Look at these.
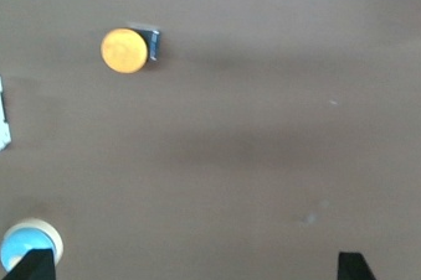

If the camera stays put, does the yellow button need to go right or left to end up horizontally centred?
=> right
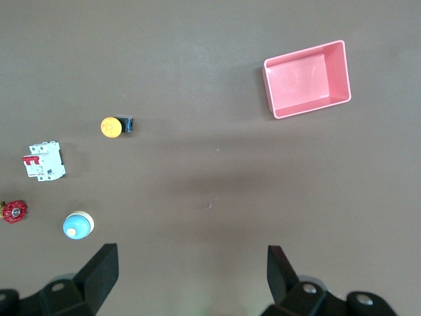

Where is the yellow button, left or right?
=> left
